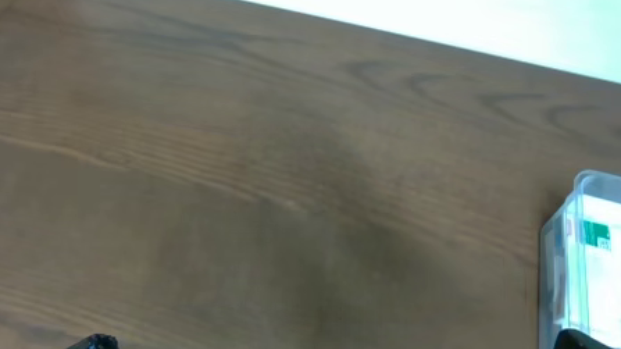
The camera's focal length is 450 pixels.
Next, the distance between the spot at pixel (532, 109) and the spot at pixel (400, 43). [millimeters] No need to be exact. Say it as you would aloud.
Two hundred fourteen millimetres
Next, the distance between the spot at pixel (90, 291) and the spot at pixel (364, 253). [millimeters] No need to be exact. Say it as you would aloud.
Two hundred eighty-seven millimetres
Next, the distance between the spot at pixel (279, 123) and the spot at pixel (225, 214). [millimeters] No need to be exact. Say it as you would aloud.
One hundred forty-eight millimetres
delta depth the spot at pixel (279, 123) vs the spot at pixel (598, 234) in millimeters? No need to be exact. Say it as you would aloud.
One hundred thirty-six millimetres
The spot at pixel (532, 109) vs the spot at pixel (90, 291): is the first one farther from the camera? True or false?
True
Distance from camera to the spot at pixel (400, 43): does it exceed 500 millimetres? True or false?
True
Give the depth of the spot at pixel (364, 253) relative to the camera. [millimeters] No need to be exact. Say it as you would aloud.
Four hundred ninety-six millimetres
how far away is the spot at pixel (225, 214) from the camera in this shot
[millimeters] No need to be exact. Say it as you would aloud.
Five hundred thirteen millimetres
